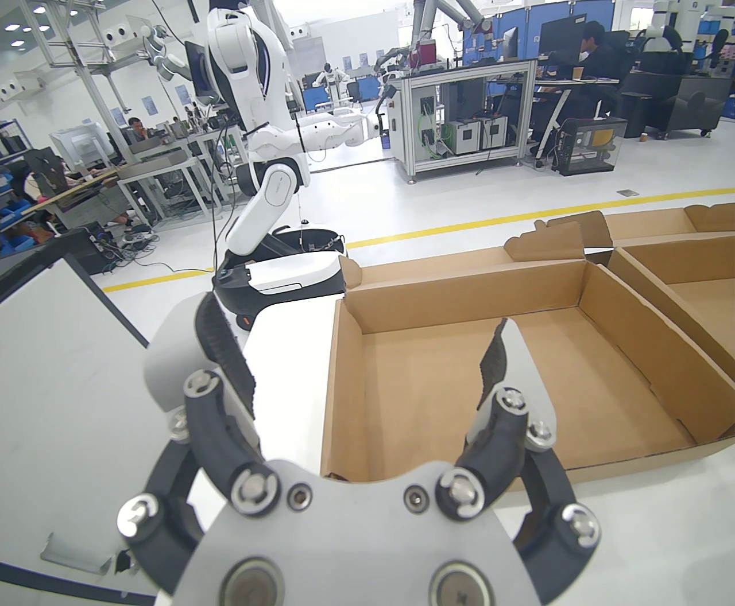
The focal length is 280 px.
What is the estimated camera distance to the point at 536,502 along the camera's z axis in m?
0.071

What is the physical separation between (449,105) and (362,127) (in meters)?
2.576

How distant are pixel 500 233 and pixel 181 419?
7.234 feet

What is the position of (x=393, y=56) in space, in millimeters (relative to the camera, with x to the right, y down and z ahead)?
(433, -3083, 3217)

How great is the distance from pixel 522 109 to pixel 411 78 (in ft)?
3.831

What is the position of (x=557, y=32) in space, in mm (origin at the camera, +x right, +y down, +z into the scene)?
(1756, -2414, 2140)

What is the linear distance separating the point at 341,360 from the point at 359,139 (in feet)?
3.182

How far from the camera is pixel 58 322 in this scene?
0.359 meters

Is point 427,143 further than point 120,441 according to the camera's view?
Yes

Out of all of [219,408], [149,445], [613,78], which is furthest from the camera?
[613,78]

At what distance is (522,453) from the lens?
0.069 metres

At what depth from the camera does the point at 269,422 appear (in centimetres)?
31.6

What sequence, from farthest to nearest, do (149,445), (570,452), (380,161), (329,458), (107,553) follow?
(380,161)
(149,445)
(107,553)
(570,452)
(329,458)

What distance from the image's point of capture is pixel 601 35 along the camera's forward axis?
2175 mm

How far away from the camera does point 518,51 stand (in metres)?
2.621

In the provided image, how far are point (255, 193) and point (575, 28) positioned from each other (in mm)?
2999

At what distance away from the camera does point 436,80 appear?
2.426 m

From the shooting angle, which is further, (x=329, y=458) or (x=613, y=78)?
(x=613, y=78)

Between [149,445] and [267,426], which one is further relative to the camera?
[149,445]

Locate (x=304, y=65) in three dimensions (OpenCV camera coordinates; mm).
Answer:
(-826, -3704, 4025)

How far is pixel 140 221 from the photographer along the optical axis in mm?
3418

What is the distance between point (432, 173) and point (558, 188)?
1.266 meters

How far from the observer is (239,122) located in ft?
3.111
